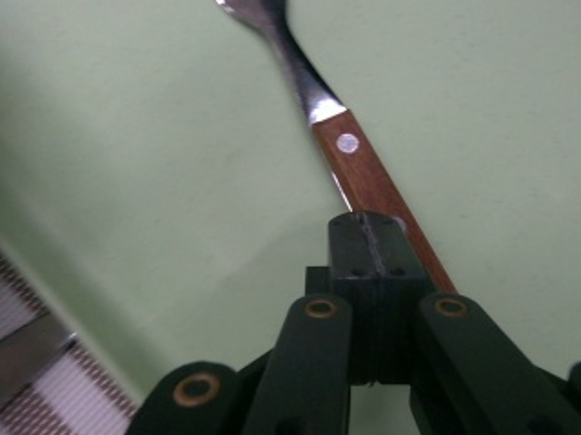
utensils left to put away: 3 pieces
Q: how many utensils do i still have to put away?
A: you still have 3 pieces to put away.
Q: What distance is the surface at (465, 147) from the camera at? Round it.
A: ~5 inches
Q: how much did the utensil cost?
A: can't tell from the photo
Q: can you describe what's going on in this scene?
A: a metal utensil with a brown wooden handle is lying on a pale green surface, with its far end cut off by the top of the photo. a dark gripper with its jaws together is over the handle, and a brown and white patterned area shows at the lower left.
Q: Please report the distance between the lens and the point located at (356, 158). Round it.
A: ~5 inches
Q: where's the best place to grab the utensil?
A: grip it by the wooden handle rather than the metal end.
